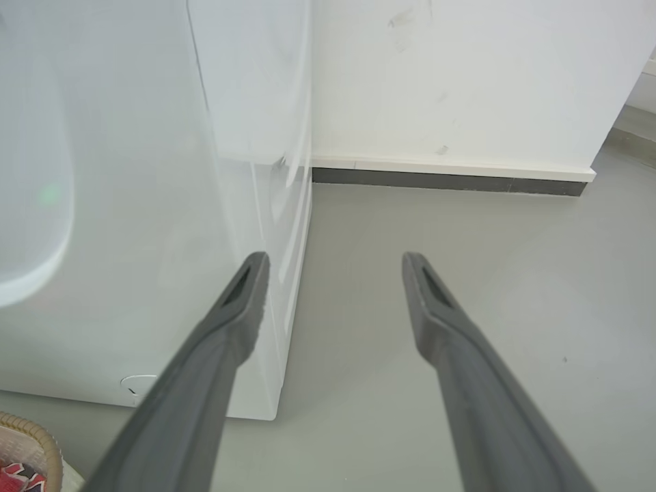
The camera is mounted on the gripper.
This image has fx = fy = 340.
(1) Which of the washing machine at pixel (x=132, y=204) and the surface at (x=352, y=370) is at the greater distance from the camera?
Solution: The surface at (x=352, y=370)
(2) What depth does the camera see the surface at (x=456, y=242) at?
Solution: 71.3 cm
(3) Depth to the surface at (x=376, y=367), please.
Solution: 51.0 cm
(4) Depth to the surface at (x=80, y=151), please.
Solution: 16.9 cm
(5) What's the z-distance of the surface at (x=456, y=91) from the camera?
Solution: 69.1 cm
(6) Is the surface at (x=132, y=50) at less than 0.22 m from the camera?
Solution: Yes
